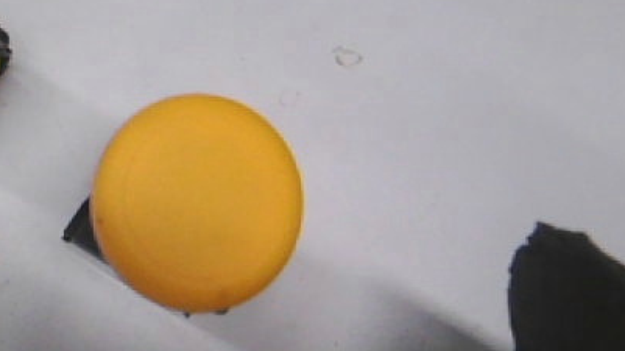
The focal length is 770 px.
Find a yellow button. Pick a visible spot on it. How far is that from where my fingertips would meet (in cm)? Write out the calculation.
Where the fingertips would meet: pixel (257, 327), depth ≈ 11.6 cm
Yellow button: pixel (198, 195), depth ≈ 13.7 cm
Forward = object depth − fingertip depth = 13.7 − 11.6 = 2.1 cm
Right of the fingertips ≈ -1.1 cm
Down from the fingertips ≈ -1.7 cm
Straight-line distance = √(forward² + right² + down²) = √(2.1² + (-1.1)² + (-1.7)²) = 2.9 cm
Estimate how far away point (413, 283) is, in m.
0.222
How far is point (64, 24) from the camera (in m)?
0.214
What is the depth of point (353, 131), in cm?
22.9
